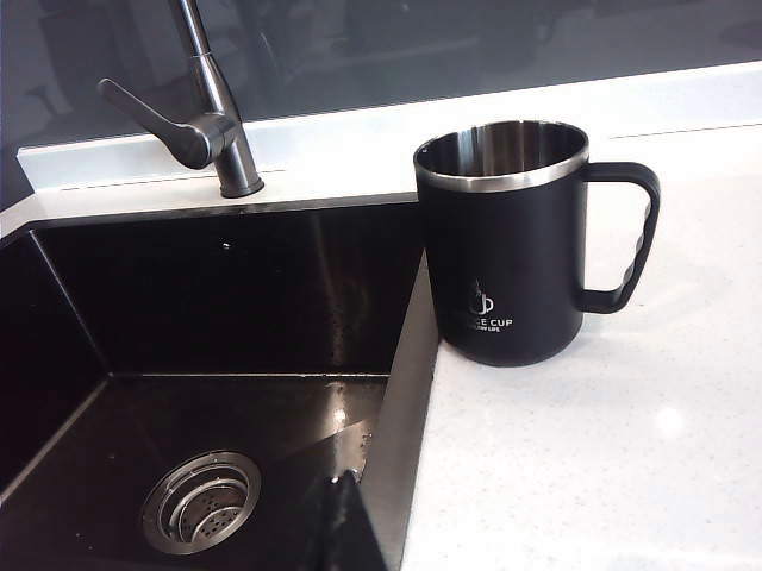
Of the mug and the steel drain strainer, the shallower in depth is the mug.
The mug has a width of 11.1 cm.
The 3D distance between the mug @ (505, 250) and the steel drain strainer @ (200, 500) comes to 34.8 cm.
